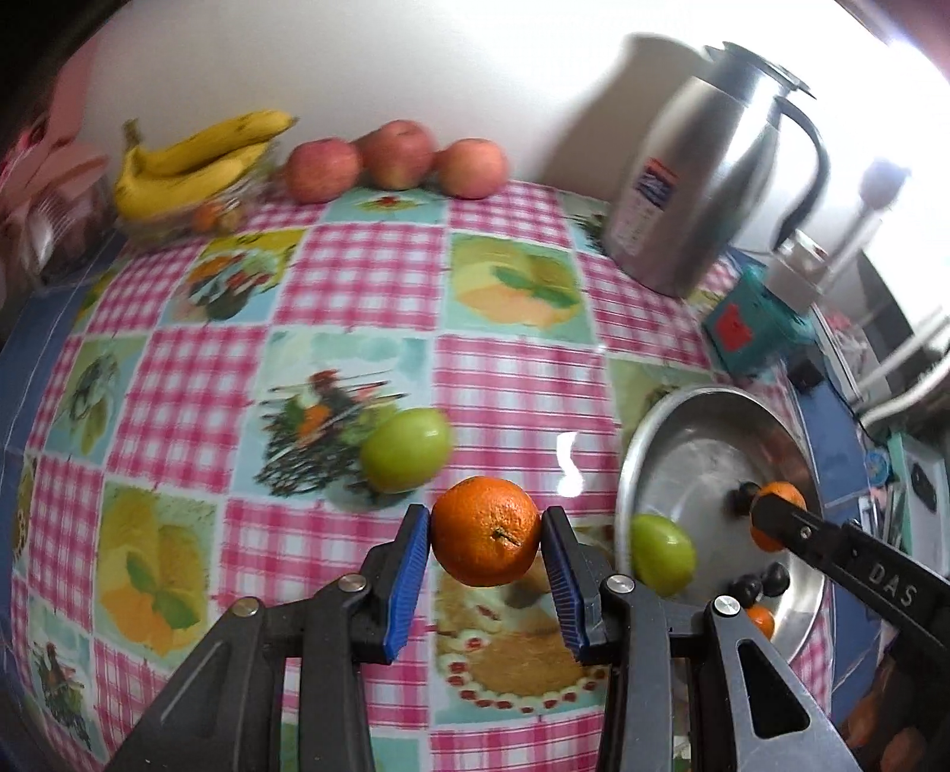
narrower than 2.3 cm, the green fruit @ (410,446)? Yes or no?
no

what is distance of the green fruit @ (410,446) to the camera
175 mm

